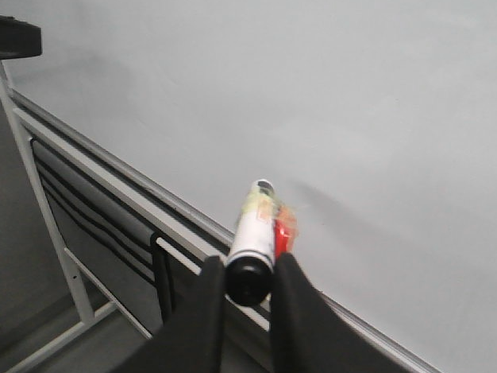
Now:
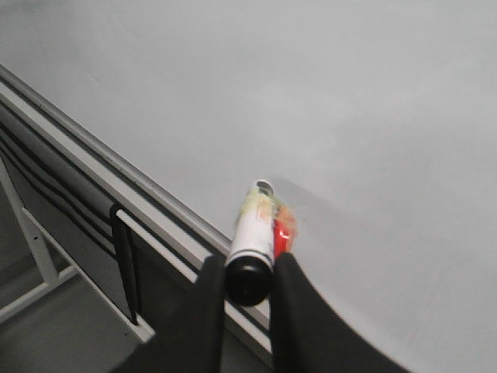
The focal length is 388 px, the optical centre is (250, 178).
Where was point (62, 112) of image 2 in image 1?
[109, 153]
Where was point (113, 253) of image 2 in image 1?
[153, 280]
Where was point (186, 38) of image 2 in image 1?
[219, 82]
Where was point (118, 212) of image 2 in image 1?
[158, 240]
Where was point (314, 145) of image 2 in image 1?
[329, 160]
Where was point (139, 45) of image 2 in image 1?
[180, 91]
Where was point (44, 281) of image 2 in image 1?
[81, 320]
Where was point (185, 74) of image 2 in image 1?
[219, 111]
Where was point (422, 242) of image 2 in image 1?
[426, 234]
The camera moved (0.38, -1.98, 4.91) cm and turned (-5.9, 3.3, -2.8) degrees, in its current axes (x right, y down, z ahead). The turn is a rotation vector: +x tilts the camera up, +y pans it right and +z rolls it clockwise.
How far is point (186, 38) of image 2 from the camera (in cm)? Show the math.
Match in image 1: (219, 82)
Lens distortion: small
Corrected for the turn = (219, 82) rotated by (5.9, -3.3, 2.8) degrees = (201, 36)
Shift in x = 201 - 186 = 15 px
Pixels from centre = 201 - 250 = -49 px
Depth = (focal length · move right - pixels from centre · move ahead) / shift = (388 · 0.38 - (-49) · 4.91) / 15 = (147.44 - (-240.59)) / 15 = 388.03 / 15 = 25.9 cm
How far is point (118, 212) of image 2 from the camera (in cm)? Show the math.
Match in image 1: (158, 240)
Lens distortion: small
Corrected for the turn = (158, 240) rotated by (5.9, -3.3, 2.8) degrees = (133, 195)
Shift in y = 195 - 212 = -17 px
Pixels from centre = 195 - 178 = 17 px
Depth = (focal length · move down - pixels from centre · move ahead) / shift = (388 · (-1.98) - 17 · 4.91) / (-17) = (-768.24 - 83.47) / (-17) = -851.71 / (-17) = 50.1 cm
